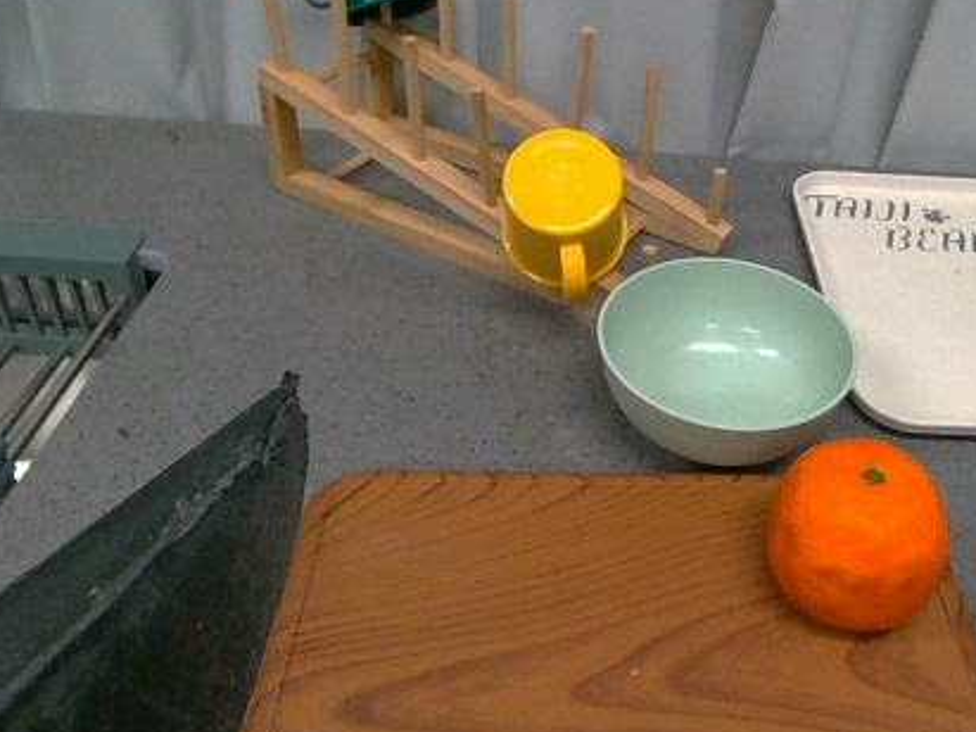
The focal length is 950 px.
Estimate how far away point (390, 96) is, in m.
0.765
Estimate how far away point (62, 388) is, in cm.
55.4
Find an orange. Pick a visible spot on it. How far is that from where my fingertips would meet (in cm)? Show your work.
Where the fingertips would meet: at (702, 422), depth ≈ 10.2 cm
Orange: at (858, 533), depth ≈ 37.4 cm
Forward = object depth - fingertip depth = 37.4 - 10.2 = 27.2 cm
Right of the fingertips ≈ 8.9 cm
Down from the fingertips ≈ 9.4 cm
Straight-line distance = √(forward² + right² + down²) = √(27.2² + 8.9² + 9.4²) = 30.1 cm
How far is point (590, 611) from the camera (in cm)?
40.8
